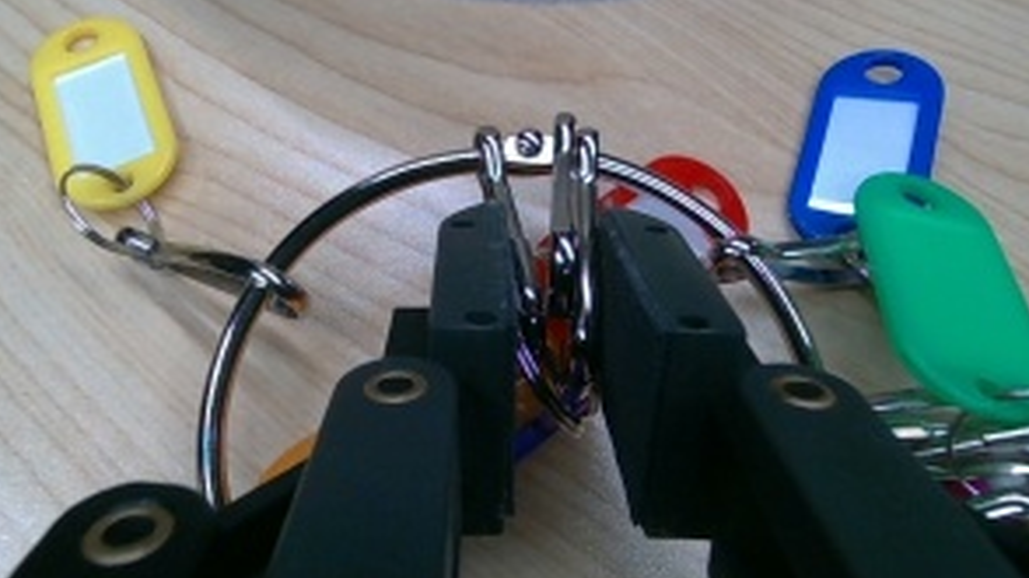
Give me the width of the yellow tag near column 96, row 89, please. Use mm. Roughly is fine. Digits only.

21

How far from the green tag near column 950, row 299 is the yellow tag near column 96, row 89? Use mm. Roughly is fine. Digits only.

147

